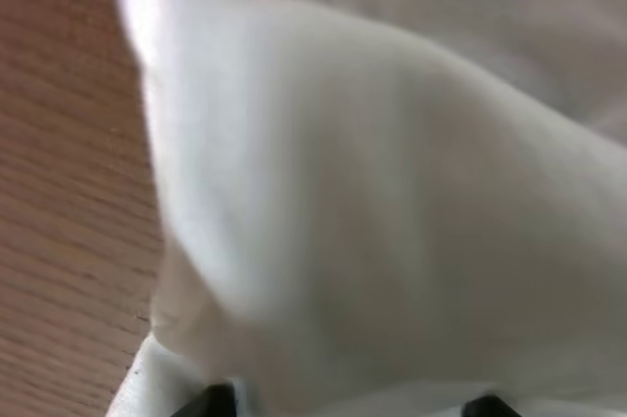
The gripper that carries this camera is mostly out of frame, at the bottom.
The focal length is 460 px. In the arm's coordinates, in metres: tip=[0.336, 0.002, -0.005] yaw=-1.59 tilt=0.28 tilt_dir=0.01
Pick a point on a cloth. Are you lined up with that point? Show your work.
Cloth: pixel (473, 197)
Where the gripper would land: (336, 399)
Gap right in the image ≈ 0.027 m
Gap up in the image ≈ 0.045 m
Image right, in the arm's axes = (cos(yaw), sin(yaw)) = (cos(-1.59), sin(-1.59)) = (-0.019, -1.000)
Image up, in the arm's axes = (-sin(yaw), cos(yaw)) = (1.000, -0.019)
Move = gap right · image right + gap up · image up = 0.027 · (-0.019, -1.000) + 0.045 · (1.000, -0.019) = (0.044, -0.028) m
Goal = tip + move = (0.336, 0.002) + (0.044, -0.028) = (0.380, -0.026) m
Length of the move = √(0.044² + (-0.028)²) = 0.052 m
Lined up (within 0.02 m)? 0.052 ≥ 0.02, so no
